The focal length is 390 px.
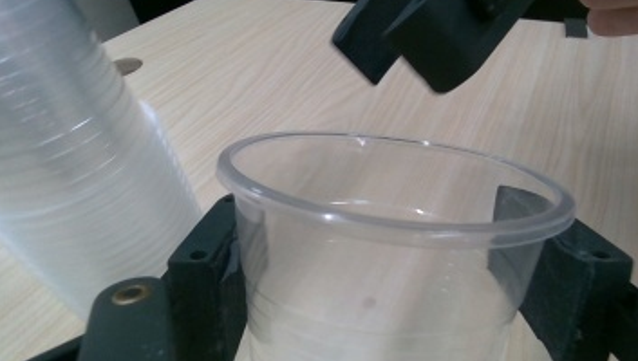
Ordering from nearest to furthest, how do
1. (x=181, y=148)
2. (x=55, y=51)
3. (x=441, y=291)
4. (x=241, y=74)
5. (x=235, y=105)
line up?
1. (x=441, y=291)
2. (x=55, y=51)
3. (x=181, y=148)
4. (x=235, y=105)
5. (x=241, y=74)

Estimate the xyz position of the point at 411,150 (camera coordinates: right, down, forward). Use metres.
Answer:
(0.029, -0.009, 0.120)

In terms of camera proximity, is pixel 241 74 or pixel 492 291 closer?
pixel 492 291

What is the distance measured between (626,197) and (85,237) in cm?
27.9

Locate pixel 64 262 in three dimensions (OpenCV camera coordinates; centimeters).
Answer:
(-9.3, 3.0, 14.7)

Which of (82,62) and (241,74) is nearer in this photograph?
(82,62)

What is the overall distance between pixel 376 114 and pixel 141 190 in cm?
20.8

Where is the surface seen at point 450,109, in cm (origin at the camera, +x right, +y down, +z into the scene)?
(10.6, -5.7, 31.2)

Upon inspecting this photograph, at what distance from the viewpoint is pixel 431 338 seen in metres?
0.07

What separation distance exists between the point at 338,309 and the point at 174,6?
1.53 meters

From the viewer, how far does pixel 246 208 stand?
0.07m

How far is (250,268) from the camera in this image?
7.5cm

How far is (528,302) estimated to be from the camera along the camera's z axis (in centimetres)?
8.4

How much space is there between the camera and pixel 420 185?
121 millimetres

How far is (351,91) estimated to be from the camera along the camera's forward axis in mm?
349

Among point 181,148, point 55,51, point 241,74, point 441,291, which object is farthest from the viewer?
point 241,74

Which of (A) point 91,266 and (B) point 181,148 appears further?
(B) point 181,148

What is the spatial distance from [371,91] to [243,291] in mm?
291

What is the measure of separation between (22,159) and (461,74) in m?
0.13

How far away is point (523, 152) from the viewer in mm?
264

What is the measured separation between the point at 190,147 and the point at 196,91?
9.2 centimetres

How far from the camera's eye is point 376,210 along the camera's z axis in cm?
12.9

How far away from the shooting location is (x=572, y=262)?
0.07 meters
